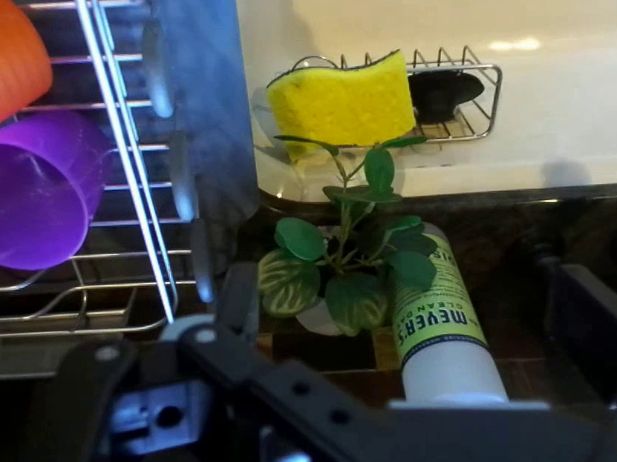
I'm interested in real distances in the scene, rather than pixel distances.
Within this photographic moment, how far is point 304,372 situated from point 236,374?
1.2 cm

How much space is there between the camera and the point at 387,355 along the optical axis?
512 millimetres

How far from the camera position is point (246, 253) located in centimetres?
45.0

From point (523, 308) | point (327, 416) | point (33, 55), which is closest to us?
point (327, 416)

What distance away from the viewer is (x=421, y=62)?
1.495 feet

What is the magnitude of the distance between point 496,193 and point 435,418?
0.384m

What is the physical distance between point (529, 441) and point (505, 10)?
1.414 feet

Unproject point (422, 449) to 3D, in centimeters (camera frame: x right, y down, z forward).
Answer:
(1.6, 3.0, 7.6)

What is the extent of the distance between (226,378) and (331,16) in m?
0.385

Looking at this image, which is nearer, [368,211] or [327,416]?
[327,416]

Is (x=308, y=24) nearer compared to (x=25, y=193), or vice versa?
(x=25, y=193)

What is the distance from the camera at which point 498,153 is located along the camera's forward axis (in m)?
0.453

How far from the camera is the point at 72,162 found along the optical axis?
0.892 ft

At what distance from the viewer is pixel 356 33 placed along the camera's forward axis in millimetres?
439

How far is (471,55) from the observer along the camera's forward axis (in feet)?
1.515

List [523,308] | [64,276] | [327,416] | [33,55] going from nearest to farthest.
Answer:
[327,416]
[33,55]
[64,276]
[523,308]

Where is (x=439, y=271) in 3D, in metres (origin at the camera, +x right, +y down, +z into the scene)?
(0.098, 0.031, 0.410)

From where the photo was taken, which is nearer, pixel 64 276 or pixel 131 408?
pixel 131 408

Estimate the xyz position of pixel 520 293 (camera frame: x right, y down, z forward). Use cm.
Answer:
(19.9, 5.9, 51.8)

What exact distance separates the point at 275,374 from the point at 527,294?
477 millimetres

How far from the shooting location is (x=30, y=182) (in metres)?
0.307

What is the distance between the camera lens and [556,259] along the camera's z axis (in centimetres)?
45.4

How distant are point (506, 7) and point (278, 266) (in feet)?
0.919
